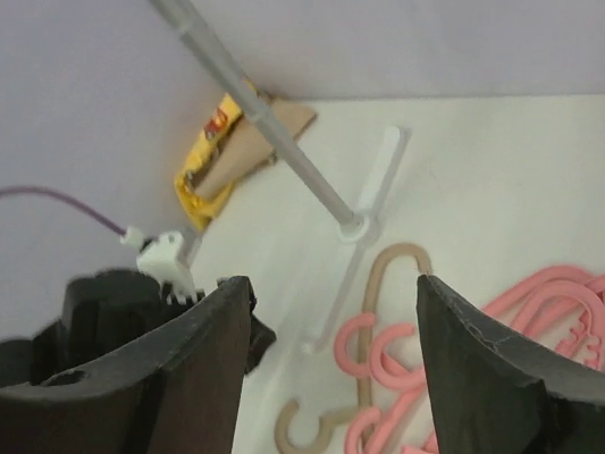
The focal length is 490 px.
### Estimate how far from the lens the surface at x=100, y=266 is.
0.861 meters.

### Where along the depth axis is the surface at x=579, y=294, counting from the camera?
0.489 meters.

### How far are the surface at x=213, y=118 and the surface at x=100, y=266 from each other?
0.326 meters.

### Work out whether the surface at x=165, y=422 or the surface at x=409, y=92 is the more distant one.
The surface at x=409, y=92.

